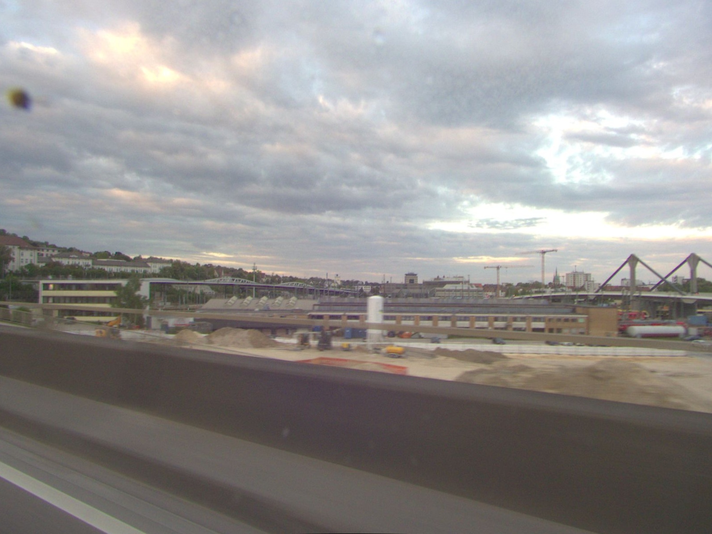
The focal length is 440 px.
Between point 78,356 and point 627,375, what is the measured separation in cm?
3808

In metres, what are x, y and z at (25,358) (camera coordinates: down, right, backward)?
(1.19, -4.43, -5.79)

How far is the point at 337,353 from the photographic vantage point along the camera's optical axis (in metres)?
71.3

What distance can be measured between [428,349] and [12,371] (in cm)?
7016

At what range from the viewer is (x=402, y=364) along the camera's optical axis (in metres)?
61.9

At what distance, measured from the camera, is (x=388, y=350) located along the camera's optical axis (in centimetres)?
6776

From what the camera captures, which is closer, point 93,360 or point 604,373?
point 93,360

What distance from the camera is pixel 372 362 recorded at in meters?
55.9

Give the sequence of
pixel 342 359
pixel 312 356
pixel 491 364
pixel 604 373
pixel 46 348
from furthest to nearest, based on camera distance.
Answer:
pixel 491 364 > pixel 312 356 > pixel 342 359 > pixel 604 373 > pixel 46 348

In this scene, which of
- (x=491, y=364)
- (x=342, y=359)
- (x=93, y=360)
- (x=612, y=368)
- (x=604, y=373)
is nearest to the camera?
(x=93, y=360)

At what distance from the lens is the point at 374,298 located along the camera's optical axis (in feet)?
246

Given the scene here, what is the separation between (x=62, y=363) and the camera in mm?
5265

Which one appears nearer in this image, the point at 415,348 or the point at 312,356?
the point at 312,356

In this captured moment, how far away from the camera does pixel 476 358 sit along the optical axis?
7359 cm

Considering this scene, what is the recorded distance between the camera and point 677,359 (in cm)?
8036

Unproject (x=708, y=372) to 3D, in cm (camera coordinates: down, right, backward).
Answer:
(1537, 5324, -6635)

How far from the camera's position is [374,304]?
246ft

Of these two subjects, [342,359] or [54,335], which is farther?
[342,359]

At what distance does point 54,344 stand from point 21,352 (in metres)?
0.80

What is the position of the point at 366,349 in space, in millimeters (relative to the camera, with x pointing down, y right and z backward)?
(13357, 1765, -73790)

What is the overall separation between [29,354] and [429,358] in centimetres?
6463

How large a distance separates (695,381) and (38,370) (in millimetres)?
68449

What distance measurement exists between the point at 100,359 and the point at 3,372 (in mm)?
2352
